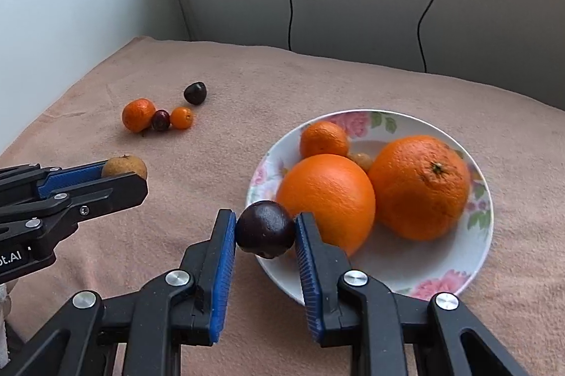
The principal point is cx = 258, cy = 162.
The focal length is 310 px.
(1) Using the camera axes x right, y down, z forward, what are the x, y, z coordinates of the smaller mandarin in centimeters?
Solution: (4.5, -0.2, 22.0)
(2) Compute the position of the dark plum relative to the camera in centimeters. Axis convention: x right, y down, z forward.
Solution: (0.1, 3.4, 11.4)
